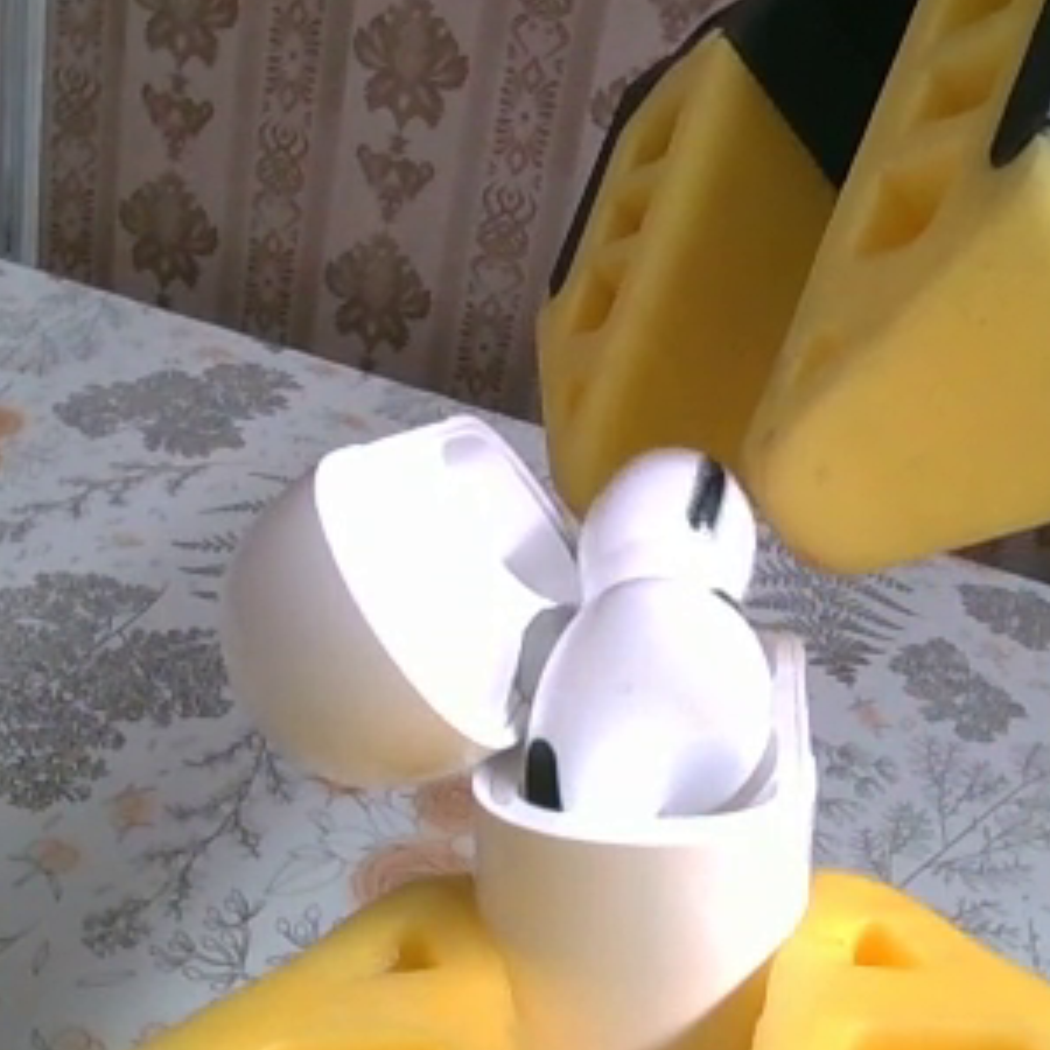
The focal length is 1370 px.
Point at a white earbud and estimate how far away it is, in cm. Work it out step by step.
Pixel: (649, 715)
Edges: (561, 635), (757, 635)
Size in pixels = 757 − 561 = 196 px
Actual size ≈ 1.2 cm
Depth = focal length × actual size / size in pixels = 1370 × 1.2 / 196 = 8.4 cm
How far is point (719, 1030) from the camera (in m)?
0.077
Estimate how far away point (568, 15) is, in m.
0.717
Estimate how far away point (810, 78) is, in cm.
17.2
